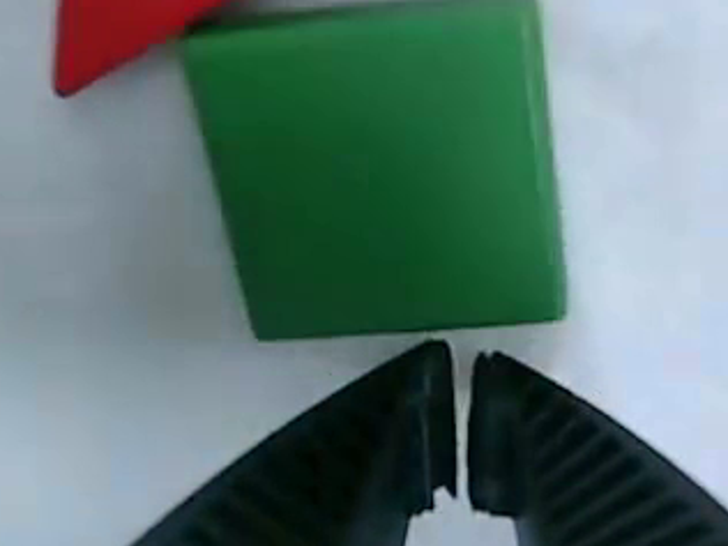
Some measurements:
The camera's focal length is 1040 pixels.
camera depth of the green square at (376, 164):
105 mm
distance from camera to the spot at pixel (167, 104):
116 mm
spatial distance the green square at (376, 164) to the spot at pixel (323, 418):
28 mm
direct distance the spot at pixel (293, 187)–the spot at pixel (620, 254):
37 mm
Euclidean the spot at pixel (602, 494)–the spot at pixel (360, 243):
36 mm
Euclidean the spot at pixel (445, 187)–the spot at pixel (167, 104):
33 mm
the spot at pixel (602, 494) depth (from camera):
99 mm
range to the spot at pixel (620, 254):
115 mm
